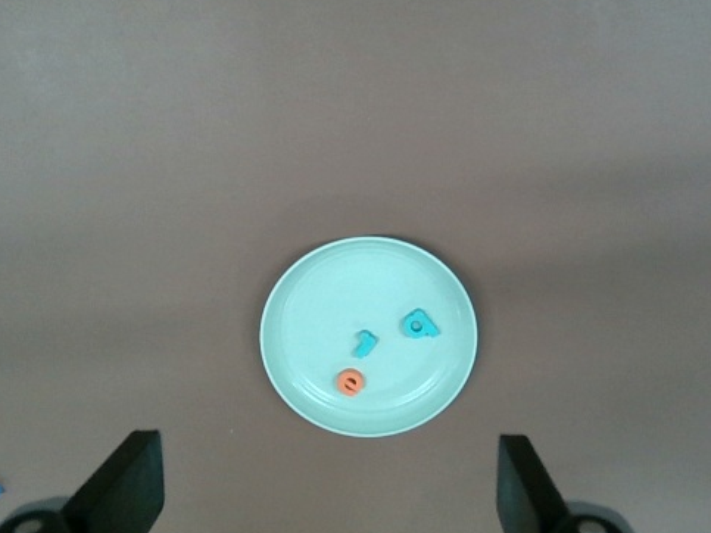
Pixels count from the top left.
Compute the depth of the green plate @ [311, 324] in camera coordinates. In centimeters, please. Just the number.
54.3
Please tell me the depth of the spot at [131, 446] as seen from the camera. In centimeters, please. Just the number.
14.2
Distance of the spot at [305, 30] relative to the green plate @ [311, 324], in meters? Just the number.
0.263
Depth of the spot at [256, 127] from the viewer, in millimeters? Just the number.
495
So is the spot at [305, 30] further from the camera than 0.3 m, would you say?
Yep
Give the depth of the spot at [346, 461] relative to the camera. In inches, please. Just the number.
23.3
